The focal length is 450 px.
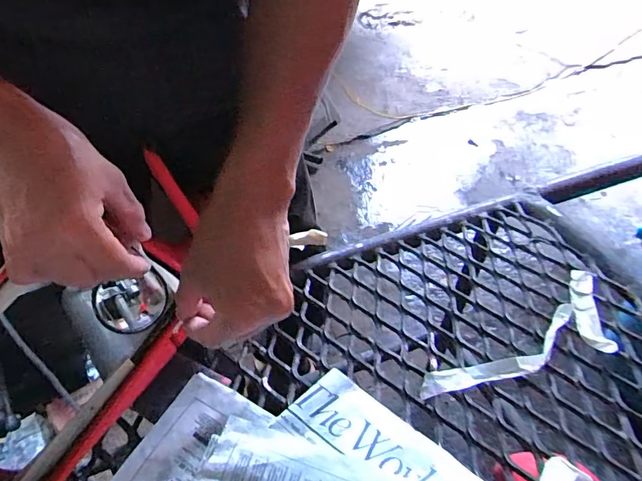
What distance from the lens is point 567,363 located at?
39.6 centimetres

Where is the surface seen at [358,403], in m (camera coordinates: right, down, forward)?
(0.029, 0.129, 0.358)

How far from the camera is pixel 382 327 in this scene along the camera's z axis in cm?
42.7

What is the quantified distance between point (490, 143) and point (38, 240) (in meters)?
1.560

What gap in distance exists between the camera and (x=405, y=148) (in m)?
1.576

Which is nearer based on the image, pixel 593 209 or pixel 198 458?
pixel 198 458

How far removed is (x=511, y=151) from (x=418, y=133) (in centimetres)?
32.4

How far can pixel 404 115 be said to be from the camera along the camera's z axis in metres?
1.774

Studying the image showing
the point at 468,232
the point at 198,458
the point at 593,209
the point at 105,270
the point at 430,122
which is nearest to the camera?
the point at 105,270

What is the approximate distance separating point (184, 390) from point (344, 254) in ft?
0.718

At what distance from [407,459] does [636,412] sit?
194 mm

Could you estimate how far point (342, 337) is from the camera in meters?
0.414

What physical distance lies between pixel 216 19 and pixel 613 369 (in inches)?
16.49

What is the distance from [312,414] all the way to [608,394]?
0.808 feet

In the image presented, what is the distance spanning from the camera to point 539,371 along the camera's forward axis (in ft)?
1.281

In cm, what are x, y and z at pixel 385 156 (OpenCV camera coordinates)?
(21.8, -28.7, 153.5)

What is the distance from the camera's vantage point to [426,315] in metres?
0.435

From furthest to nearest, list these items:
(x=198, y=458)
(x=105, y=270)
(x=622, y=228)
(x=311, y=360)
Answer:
(x=622, y=228) > (x=311, y=360) > (x=198, y=458) > (x=105, y=270)

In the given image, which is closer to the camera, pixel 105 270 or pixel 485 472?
pixel 105 270

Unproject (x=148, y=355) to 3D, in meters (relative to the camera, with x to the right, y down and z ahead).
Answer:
(-0.130, 0.087, 0.334)

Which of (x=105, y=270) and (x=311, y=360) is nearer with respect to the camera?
(x=105, y=270)

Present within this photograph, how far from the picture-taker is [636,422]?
364 mm

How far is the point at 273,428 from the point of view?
341 mm
